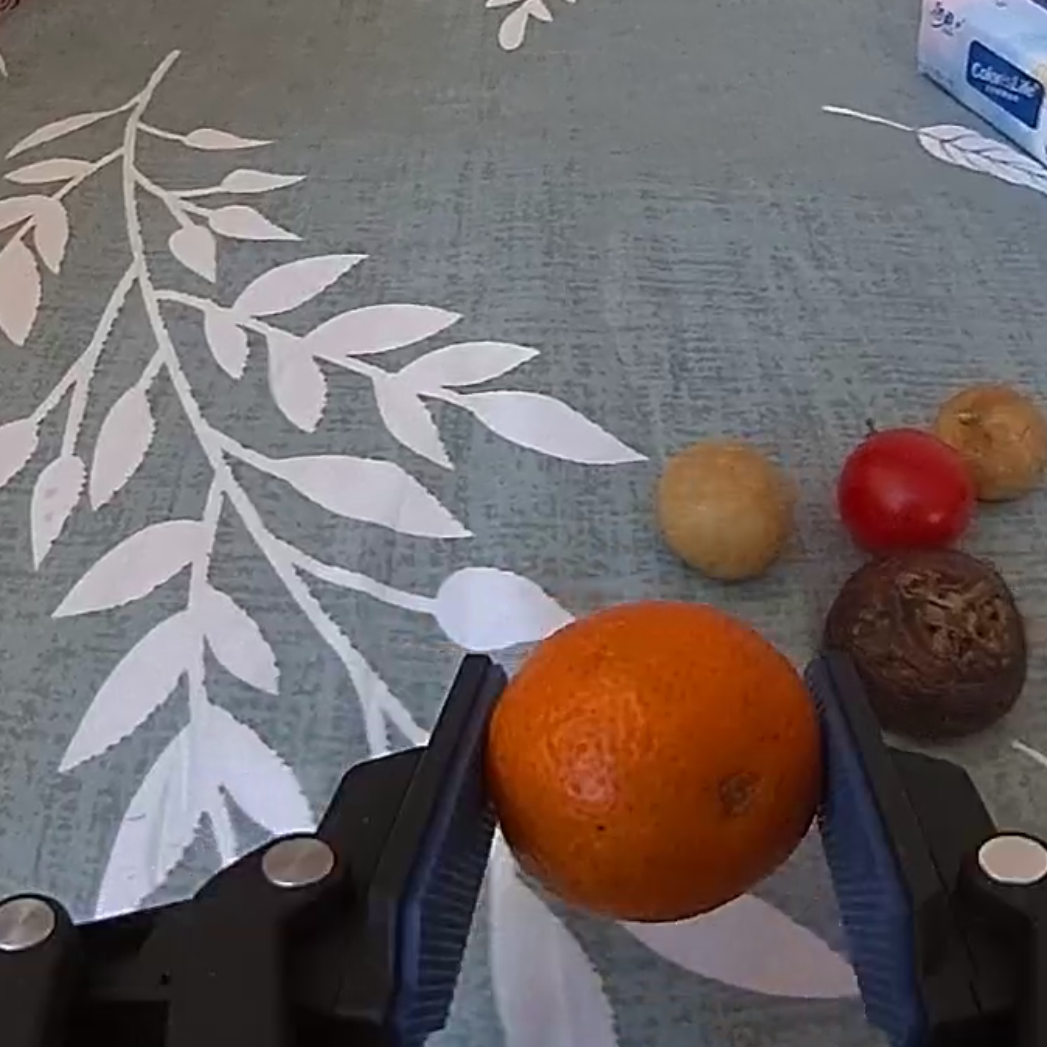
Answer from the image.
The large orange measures 3.7 centimetres across.
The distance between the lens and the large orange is 9.4 centimetres.
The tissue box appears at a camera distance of 33.9 centimetres.
